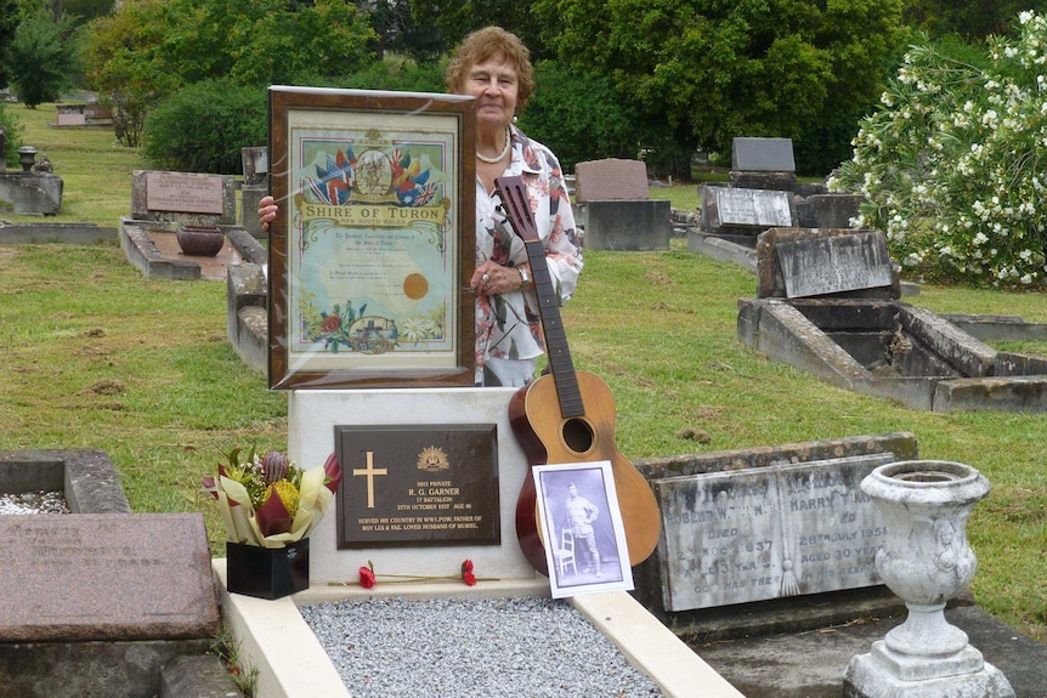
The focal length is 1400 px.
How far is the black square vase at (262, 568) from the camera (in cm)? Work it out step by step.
Endpoints: (226, 568), (309, 568)
Real span ~ 26.7 cm
Span in the image = 309 - 226 = 83 px
Depth = focal length * real span / span in the image = 1400 * 26.7 / 83 = 450.4 cm
